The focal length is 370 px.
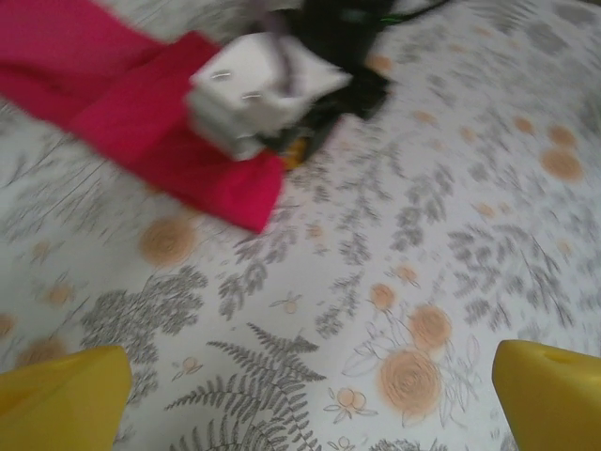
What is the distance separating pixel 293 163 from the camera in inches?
11.19

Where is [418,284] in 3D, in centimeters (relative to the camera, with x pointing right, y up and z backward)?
(8.4, -4.3, -26.8)

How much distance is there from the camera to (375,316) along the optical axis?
0.25m

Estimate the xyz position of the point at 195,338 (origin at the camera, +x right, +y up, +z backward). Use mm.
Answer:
(-70, -73, -236)

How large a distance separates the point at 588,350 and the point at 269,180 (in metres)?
0.26

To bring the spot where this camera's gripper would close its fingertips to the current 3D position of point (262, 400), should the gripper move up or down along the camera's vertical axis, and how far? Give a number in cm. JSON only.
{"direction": "down", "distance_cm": 7.1}

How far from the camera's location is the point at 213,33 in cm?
41.1

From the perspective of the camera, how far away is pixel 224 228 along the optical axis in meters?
0.28

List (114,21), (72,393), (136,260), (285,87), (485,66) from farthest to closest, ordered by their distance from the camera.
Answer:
(485,66) → (114,21) → (136,260) → (285,87) → (72,393)

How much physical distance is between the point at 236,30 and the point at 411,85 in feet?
0.69

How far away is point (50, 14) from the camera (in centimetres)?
38.4

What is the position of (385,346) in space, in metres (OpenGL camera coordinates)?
(0.054, -0.080, -0.243)

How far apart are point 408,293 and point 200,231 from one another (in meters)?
0.16

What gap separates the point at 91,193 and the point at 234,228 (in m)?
0.12

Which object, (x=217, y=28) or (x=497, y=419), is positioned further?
(x=217, y=28)

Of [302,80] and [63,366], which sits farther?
[302,80]

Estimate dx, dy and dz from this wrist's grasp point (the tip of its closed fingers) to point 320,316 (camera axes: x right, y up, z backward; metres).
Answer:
(0.010, -0.027, -0.156)

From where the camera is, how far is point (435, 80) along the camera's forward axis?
396mm

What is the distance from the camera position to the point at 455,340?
24.8cm

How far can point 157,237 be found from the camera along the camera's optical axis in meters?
0.27

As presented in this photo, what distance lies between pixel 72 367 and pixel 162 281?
0.18 m

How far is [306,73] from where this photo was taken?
204mm

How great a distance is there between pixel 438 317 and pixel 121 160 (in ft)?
0.91

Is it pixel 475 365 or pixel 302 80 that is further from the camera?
pixel 475 365

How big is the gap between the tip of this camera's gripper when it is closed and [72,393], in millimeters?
53

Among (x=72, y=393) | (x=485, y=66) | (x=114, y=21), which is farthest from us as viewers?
(x=485, y=66)

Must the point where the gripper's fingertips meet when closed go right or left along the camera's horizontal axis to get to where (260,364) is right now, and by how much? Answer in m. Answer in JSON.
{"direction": "left", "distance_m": 0.029}
